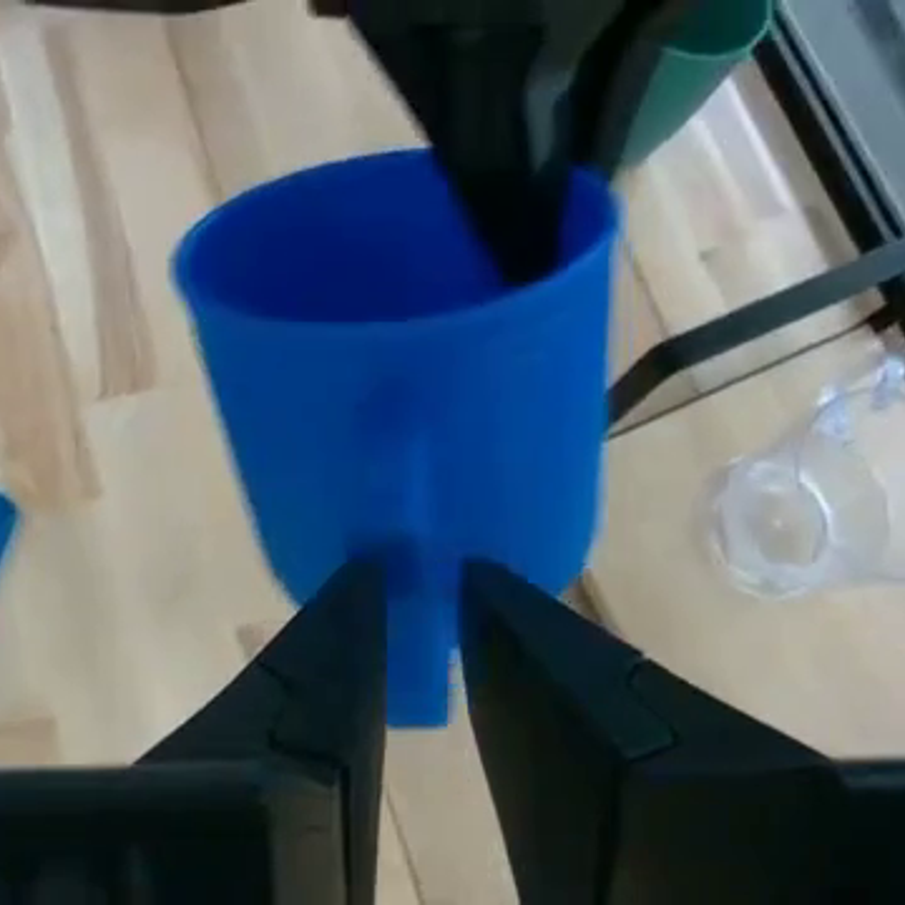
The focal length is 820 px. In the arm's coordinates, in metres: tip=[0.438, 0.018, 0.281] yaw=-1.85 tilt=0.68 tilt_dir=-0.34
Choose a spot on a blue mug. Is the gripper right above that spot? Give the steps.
Blue mug: pixel (408, 375)
Spot straight below the gripper: (354, 680)
Error right in the image ≈ -0.003 m
Error up in the image ≈ 0.033 m
Image right, in the arm's axes = (cos(yaw), sin(yaw)) = (cos(-1.85), sin(-1.85)) = (-0.276, -0.961)
Image up, in the arm's axes = (-sin(yaw), cos(yaw)) = (0.961, -0.276)
Move = error right × image right + error up × image up = -0.003 × (-0.276, -0.961) + 0.033 × (0.961, -0.276) = (0.033, -0.006) m
New position = tip + move = (0.438, 0.018) + (0.033, -0.006) = (0.471, 0.012) m
Distance to move = √(0.033² + (-0.006)²) = 0.034 m
Lined up (within 0.02 m)? 0.034 ≥ 0.02, so no
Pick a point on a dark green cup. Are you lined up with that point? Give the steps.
Dark green cup: pixel (677, 96)
Spot straight below the gripper: (354, 680)
Error right in the image ≈ 0.158 m
Error up in the image ≈ 0.280 m
Image right, in the arm's axes = (cos(yaw), sin(yaw)) = (cos(-1.85), sin(-1.85)) = (-0.276, -0.961)
Image up, in the arm's axes = (-sin(yaw), cos(yaw)) = (0.961, -0.276)
Move = error right × image right + error up × image up = 0.158 × (-0.276, -0.961) + 0.280 × (0.961, -0.276) = (0.225, -0.229) m
New position = tip + move = (0.438, 0.018) + (0.225, -0.229) = (0.663, -0.211) m
Distance to move = √(0.225² + (-0.229)²) = 0.321 m
Lined up (within 0.02 m)? 0.321 ≥ 0.02, so no
